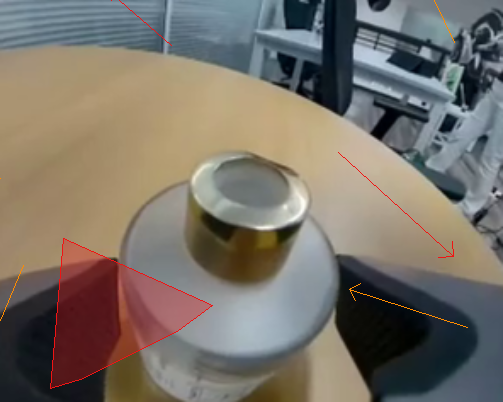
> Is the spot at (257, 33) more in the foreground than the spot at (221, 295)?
No.
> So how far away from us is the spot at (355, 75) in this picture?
105.0 centimeters.
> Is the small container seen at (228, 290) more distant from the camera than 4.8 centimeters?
Yes.
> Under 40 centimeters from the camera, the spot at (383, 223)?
Yes.
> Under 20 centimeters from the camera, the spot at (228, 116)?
No.
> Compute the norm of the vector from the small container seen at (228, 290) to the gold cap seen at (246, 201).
2.4 centimeters.
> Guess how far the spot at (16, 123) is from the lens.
20.6 centimeters.
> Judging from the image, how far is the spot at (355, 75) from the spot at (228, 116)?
100.3 centimeters.
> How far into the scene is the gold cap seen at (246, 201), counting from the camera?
5.8 centimeters.
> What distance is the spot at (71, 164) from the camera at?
18.7 centimeters.
